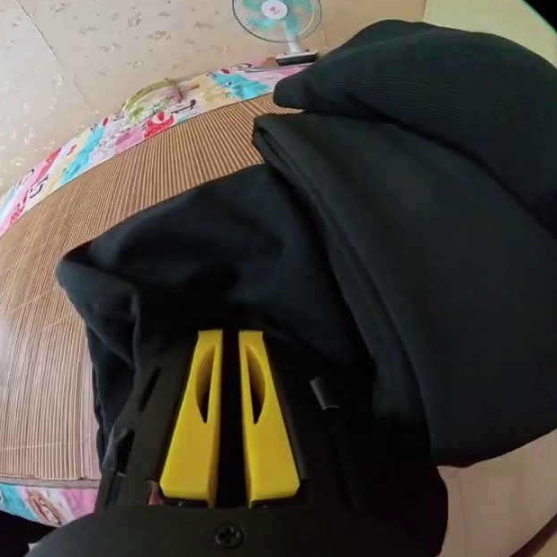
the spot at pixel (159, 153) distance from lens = 0.524 meters
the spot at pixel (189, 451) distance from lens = 0.055 meters
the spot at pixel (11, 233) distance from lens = 0.525 meters
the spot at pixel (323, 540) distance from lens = 0.033 meters
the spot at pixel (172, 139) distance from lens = 0.563 meters
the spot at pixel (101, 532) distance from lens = 0.024 meters
